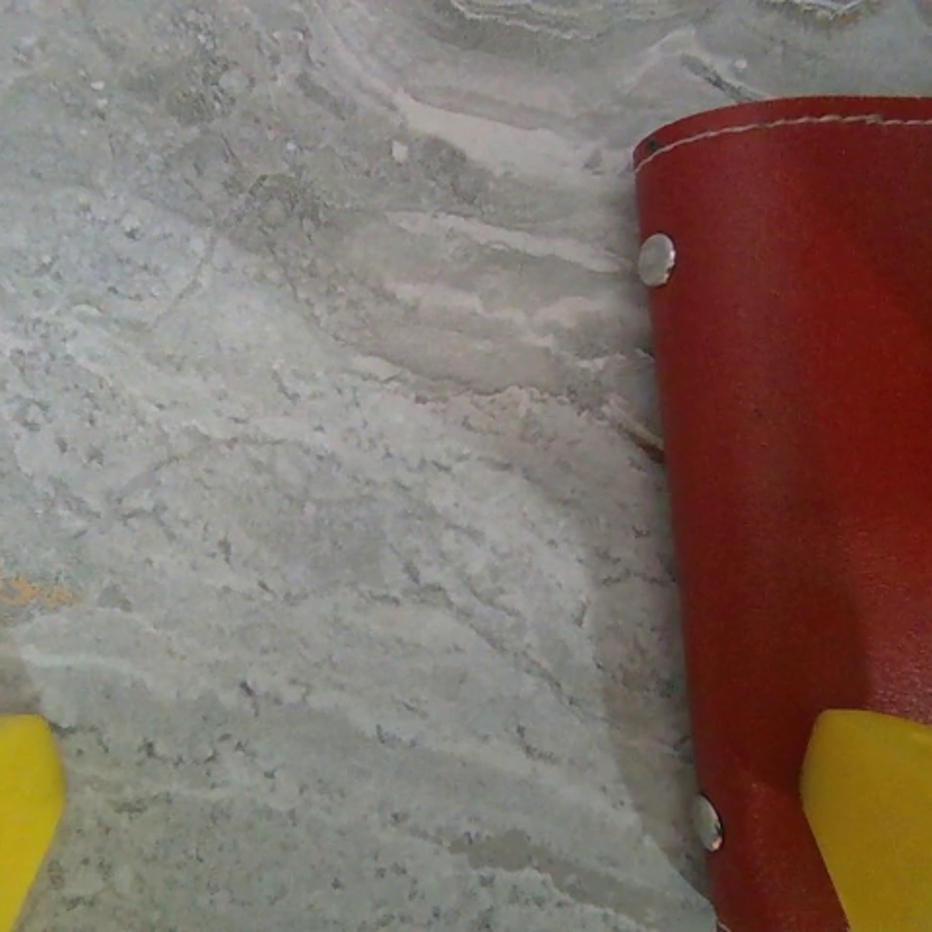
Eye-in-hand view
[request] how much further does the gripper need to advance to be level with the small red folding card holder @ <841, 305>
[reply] Looks like 2.1 cm.
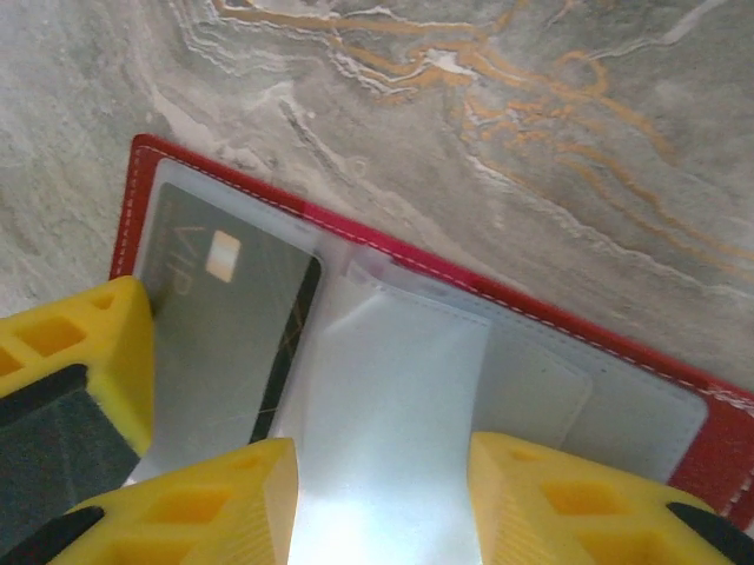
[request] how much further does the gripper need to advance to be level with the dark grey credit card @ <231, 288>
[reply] Looks like 3.6 cm.
